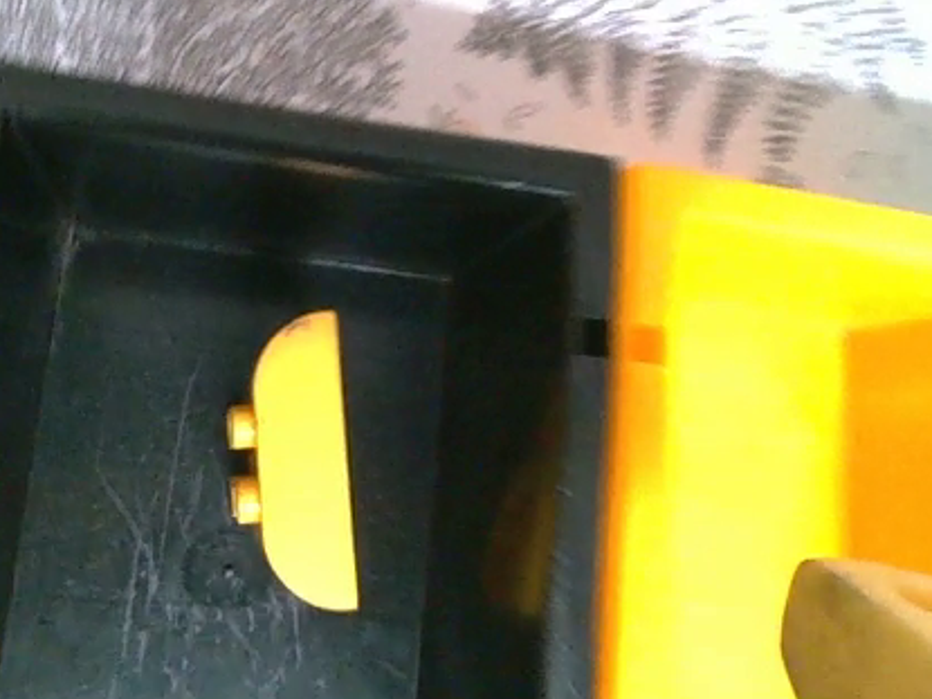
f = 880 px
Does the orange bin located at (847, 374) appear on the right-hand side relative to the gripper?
Yes.
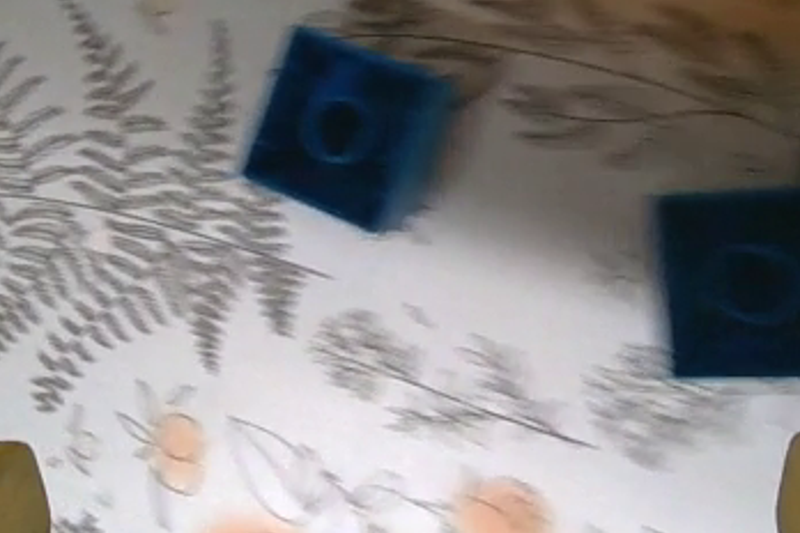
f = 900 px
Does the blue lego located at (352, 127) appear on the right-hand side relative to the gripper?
No.
